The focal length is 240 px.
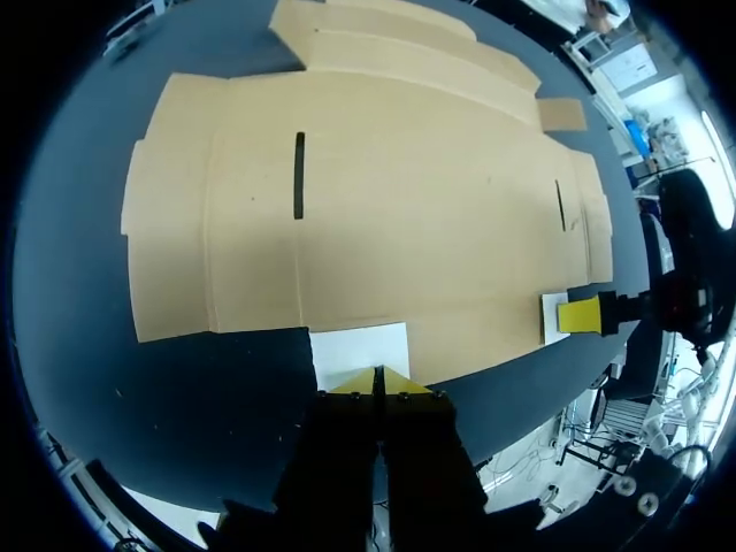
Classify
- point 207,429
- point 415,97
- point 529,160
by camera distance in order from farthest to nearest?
point 529,160 → point 415,97 → point 207,429

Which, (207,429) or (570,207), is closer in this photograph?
(207,429)

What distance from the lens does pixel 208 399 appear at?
86 millimetres

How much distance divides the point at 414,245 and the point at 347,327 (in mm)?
51

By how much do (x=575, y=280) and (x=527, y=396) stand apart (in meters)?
0.11

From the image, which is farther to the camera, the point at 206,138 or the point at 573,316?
the point at 573,316

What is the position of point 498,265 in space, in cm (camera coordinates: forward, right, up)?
(13.2, 7.2, 1.1)

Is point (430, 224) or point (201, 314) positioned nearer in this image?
point (201, 314)

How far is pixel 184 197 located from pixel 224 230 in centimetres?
3.5

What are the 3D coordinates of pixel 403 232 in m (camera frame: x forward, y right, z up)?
(0.117, 0.012, 0.025)

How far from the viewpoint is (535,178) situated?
15.2 cm

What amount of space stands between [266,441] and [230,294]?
73 mm

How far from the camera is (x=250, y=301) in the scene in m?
0.10

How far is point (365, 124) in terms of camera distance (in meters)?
0.12

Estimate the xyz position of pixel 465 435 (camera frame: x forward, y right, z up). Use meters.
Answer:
(0.120, 0.053, -0.092)

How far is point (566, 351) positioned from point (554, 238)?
93 millimetres

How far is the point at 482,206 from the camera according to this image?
0.13m

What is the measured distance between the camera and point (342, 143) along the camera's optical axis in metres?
0.11

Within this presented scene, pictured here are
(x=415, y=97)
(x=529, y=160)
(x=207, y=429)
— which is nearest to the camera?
(x=207, y=429)

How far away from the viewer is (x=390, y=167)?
0.388 feet

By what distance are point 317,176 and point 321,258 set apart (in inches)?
1.63

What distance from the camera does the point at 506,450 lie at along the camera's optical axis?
1.03 metres

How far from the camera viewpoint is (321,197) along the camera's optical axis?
0.11 m
